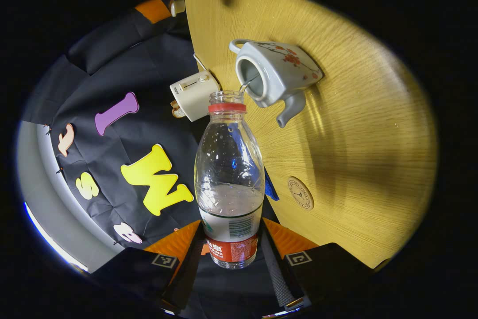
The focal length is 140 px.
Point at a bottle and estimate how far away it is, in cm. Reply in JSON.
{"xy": [228, 163], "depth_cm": 9.5}
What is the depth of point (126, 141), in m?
0.522
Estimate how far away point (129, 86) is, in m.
0.486
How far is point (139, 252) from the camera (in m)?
0.061
